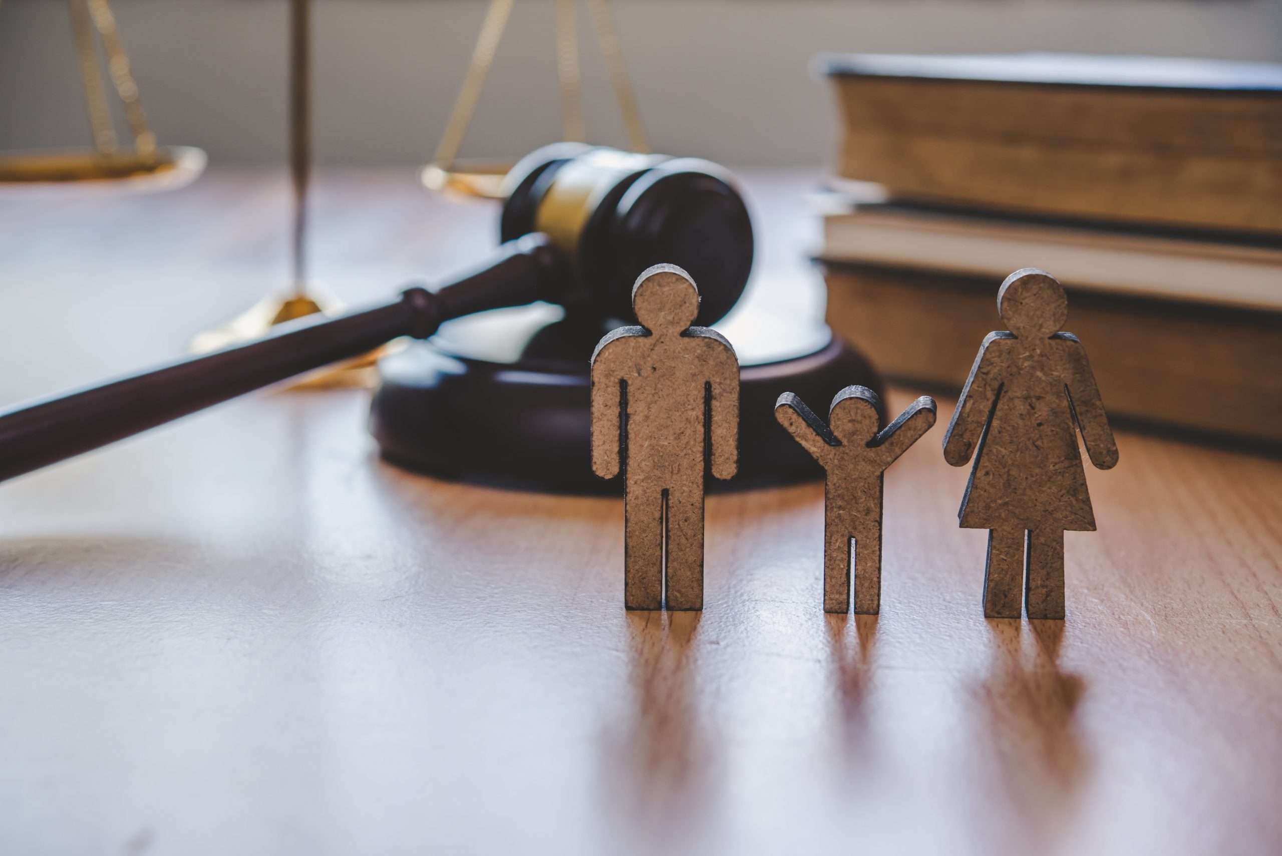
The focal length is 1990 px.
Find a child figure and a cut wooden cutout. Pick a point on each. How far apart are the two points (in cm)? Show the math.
Child figure: pixel (854, 483), depth ≈ 32.2 cm
Cut wooden cutout: pixel (1028, 445), depth ≈ 32.1 cm
Offset in the image plane ≈ 2.9 cm
Depth offset = 32.2 - 32.1 = 0.1 cm
Straight-line distance = √(offset in the image plane² + depth offset²) = √(2.9² + 0.1²) = 2.9 cm
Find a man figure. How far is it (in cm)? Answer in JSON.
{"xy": [665, 434], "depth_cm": 32.4}
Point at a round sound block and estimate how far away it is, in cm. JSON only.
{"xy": [543, 400], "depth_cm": 38.8}
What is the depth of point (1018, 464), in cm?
32.1
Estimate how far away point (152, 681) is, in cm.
29.9
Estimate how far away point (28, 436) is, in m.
0.34
